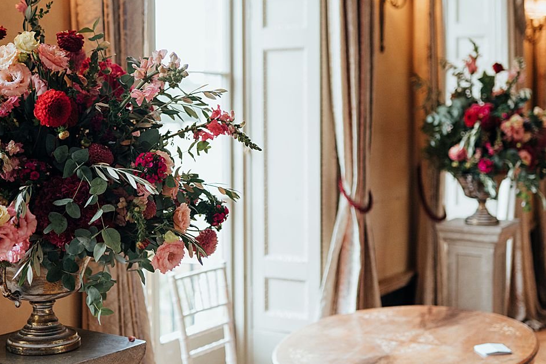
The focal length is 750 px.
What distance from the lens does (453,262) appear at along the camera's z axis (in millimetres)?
4786

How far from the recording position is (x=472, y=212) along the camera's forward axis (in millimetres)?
6220

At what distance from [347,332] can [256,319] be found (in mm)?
1134

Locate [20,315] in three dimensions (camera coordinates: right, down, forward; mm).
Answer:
(-833, 441, 2479)

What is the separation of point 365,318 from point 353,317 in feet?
0.18

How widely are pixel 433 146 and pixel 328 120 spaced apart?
1.02 m

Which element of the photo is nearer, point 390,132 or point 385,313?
point 385,313

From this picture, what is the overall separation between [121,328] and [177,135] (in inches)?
39.8

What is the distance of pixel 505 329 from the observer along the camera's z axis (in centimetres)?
316

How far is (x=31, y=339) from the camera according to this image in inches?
74.6

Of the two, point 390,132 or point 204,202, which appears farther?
point 390,132

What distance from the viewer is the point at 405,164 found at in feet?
16.7

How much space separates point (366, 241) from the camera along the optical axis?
4.13 m

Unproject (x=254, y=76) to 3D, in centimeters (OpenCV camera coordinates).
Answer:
(-10, -58, 408)

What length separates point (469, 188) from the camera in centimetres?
472

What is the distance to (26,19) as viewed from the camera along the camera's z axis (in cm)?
181

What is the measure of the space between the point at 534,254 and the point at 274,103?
379 cm

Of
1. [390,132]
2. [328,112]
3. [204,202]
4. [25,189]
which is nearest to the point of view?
[25,189]

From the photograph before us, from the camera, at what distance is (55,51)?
1.72 meters

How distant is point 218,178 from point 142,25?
146cm

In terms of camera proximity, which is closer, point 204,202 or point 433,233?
point 204,202

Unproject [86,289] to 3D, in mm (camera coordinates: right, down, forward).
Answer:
(-422, 244, 1700)

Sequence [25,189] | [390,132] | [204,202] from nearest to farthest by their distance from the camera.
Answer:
[25,189], [204,202], [390,132]
